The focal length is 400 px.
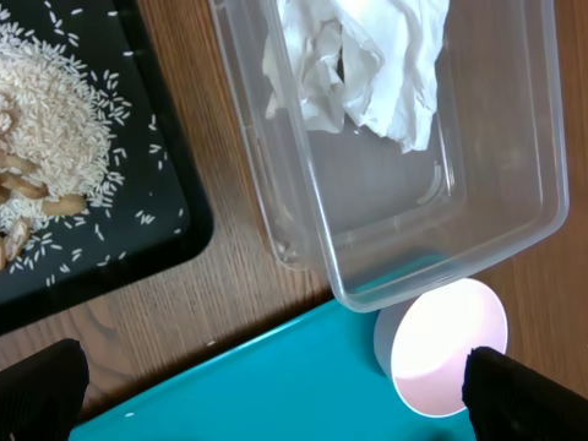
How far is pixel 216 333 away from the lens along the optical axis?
0.308 m

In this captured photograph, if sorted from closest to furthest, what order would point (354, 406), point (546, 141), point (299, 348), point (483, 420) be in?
1. point (483, 420)
2. point (546, 141)
3. point (299, 348)
4. point (354, 406)

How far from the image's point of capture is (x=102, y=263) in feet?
0.881

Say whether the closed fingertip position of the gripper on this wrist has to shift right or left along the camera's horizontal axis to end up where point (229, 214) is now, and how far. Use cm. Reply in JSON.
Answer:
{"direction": "left", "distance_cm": 4.4}

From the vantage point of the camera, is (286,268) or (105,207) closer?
(105,207)

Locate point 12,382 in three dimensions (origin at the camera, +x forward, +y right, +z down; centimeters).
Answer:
(6.8, -5.0, 2.9)

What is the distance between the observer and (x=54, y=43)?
0.241 meters

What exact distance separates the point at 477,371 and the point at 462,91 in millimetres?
300

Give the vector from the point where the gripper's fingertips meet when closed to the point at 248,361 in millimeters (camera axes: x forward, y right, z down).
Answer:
(223, -32, 80)

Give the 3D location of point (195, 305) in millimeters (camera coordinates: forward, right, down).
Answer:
(299, -75, 65)

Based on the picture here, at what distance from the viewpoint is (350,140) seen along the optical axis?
32.8cm

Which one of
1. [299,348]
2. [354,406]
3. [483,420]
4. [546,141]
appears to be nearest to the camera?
[483,420]

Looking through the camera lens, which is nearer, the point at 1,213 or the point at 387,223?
the point at 1,213

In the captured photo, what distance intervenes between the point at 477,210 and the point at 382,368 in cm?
15.9

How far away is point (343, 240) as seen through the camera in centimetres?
33.9

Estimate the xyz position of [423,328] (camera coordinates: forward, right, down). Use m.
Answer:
(0.376, 0.120, 0.101)

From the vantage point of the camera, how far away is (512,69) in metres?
0.286

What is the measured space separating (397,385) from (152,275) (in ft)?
0.743

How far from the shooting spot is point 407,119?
27.9 centimetres

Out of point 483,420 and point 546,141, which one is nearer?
point 483,420

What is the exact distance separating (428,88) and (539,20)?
79 millimetres

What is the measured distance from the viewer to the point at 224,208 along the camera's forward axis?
29.9 cm

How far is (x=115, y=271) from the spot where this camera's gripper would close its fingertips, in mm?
213

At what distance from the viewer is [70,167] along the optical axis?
9.75 inches

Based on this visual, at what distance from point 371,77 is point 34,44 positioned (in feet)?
0.692

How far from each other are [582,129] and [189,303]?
43.9 cm

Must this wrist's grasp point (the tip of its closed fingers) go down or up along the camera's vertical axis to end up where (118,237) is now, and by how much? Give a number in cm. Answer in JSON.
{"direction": "up", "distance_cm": 2.3}
